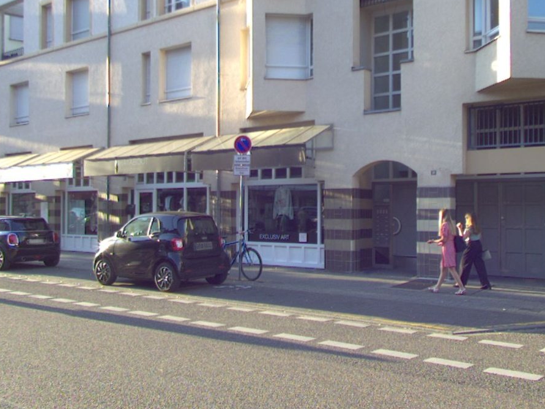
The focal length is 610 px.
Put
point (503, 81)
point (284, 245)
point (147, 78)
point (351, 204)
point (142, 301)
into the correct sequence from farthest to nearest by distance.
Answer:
1. point (147, 78)
2. point (284, 245)
3. point (351, 204)
4. point (503, 81)
5. point (142, 301)

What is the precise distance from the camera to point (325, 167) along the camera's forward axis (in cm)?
1535

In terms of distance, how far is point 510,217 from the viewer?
1398cm

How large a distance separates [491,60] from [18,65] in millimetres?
19223

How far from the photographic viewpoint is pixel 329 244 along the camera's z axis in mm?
15226

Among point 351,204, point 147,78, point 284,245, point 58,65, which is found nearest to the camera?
point 351,204

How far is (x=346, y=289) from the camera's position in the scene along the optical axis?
12561mm

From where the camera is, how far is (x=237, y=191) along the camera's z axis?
1748cm

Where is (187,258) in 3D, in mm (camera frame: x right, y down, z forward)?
(-1695, 1041, 12183)

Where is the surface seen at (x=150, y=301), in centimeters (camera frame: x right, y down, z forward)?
(-217, 168, 1091)

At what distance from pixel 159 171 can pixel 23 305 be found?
7879 mm

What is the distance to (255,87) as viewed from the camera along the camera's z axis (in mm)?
15580

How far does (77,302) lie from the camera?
10738 millimetres

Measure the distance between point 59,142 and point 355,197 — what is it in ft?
41.6

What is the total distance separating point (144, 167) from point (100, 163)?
6.76 feet

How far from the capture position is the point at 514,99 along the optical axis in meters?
12.7

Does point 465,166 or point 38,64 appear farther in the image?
point 38,64

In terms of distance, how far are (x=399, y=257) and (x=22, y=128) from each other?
1629cm

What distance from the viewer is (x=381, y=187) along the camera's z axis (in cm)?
1660

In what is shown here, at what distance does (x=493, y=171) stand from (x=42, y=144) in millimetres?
17043

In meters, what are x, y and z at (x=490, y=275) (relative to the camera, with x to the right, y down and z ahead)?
(4.31, 1.36, 12.00)

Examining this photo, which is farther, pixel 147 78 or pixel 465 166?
pixel 147 78

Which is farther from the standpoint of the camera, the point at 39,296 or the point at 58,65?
the point at 58,65
